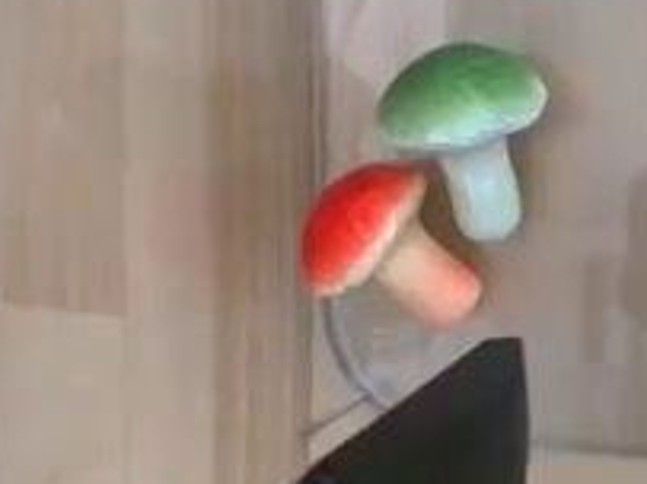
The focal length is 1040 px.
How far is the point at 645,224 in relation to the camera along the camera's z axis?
18.8 cm

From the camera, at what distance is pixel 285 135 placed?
0.22 meters

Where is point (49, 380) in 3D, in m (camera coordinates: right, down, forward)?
(-0.059, 0.031, 0.258)

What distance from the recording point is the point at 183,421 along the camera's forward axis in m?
0.24

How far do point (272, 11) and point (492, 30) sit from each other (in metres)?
0.05

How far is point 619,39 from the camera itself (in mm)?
187

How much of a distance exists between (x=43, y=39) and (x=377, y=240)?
0.11 metres

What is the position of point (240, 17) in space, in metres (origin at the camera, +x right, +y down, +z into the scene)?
(-0.016, -0.047, 0.226)

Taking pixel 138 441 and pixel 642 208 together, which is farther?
pixel 138 441

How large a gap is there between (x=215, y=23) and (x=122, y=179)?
4.1 centimetres

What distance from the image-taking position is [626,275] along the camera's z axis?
0.625 feet

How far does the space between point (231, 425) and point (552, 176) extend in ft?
0.30

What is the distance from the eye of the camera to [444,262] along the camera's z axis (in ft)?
0.63

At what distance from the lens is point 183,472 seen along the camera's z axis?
0.24 m

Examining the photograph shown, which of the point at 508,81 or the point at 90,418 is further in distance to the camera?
the point at 90,418

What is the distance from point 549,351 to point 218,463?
80 millimetres

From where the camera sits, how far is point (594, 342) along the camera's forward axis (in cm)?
19.5

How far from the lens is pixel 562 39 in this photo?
19.2cm

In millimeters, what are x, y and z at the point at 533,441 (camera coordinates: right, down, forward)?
(41, 40, 203)

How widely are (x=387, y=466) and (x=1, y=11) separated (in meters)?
0.21
